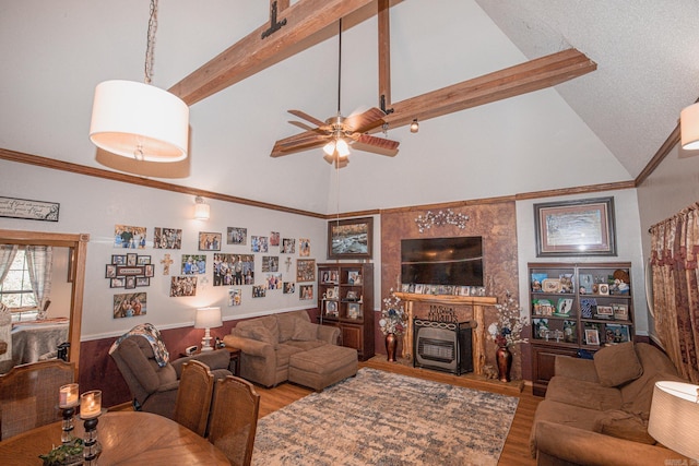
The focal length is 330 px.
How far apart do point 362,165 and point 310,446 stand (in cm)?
466

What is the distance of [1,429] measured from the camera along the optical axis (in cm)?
204

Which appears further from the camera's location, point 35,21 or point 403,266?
point 403,266

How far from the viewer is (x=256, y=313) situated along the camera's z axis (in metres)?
5.92

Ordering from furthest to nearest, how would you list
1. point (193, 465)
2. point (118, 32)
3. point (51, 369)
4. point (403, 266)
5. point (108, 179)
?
1. point (403, 266)
2. point (108, 179)
3. point (118, 32)
4. point (51, 369)
5. point (193, 465)

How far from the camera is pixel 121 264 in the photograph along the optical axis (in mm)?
4227

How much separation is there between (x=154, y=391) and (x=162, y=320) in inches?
59.5

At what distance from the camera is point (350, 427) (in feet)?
12.0

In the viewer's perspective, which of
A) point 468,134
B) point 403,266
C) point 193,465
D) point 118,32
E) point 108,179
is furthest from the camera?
point 403,266

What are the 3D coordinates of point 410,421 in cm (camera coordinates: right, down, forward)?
(71, 221, 380)

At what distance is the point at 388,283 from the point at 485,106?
365cm

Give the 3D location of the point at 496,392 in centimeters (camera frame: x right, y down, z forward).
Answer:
(216, 234, 478)

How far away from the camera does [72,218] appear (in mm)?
3844

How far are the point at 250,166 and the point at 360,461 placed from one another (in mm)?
4367

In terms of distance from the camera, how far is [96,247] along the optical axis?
4.02m

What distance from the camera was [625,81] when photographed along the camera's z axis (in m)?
2.63

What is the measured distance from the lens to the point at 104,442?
5.89ft

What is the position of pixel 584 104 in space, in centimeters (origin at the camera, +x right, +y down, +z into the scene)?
(261, -143, 361)

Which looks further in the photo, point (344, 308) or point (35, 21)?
point (344, 308)

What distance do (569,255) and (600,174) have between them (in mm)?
1239

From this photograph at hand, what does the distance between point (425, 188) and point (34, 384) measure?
554cm

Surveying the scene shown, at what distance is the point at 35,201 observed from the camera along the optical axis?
3.58 metres

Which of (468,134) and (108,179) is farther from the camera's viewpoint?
(468,134)
